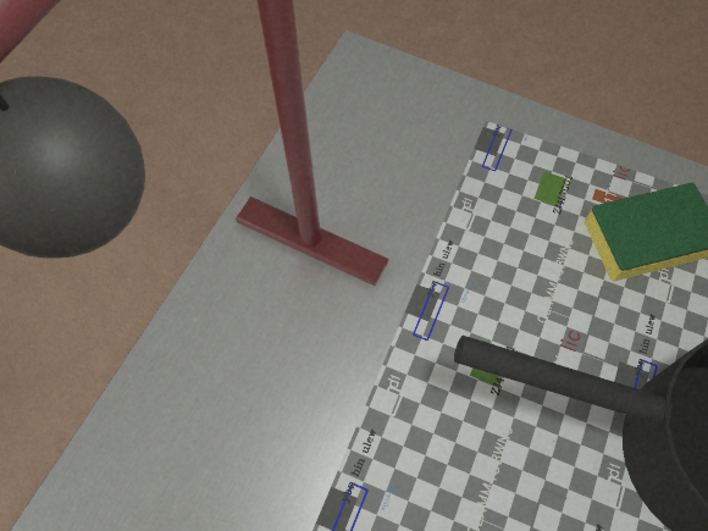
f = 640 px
The ball seen at column 45, row 167 nearer to the lens than the sponge seen at column 653, row 231?
A. No
B. Yes
=> B
camera to the point at column 25, row 114 distance pls
A. 11.8 centimetres
B. 46.2 centimetres
C. 23.4 centimetres
=> C
From the camera's point of view, which is nearer: the point at column 676, row 424 or the point at column 628, row 149?
A. the point at column 676, row 424
B. the point at column 628, row 149
=> A
At what distance from the camera does the point at column 674, row 265 appear?
A. 63.4 centimetres
B. 142.0 centimetres
C. 94.9 centimetres
=> A
How far into the scene is the point at column 234, row 188, counting from the camera?
A. 70.5 centimetres
B. 104.4 centimetres
C. 154.6 centimetres
D. 229.0 centimetres
=> C
What's the camera's distance to the point at column 657, row 232?
A. 44.0 centimetres
B. 62.0 centimetres
=> B
Between the point at column 25, row 114 and the sponge seen at column 653, row 231, how far is it?
A. 94.5 centimetres
B. 56.7 centimetres
=> B
From where this photo was taken, how far away is the point at column 49, row 455?
A. 60.3 centimetres
B. 127.6 centimetres
C. 185.6 centimetres
D. 87.8 centimetres
=> B
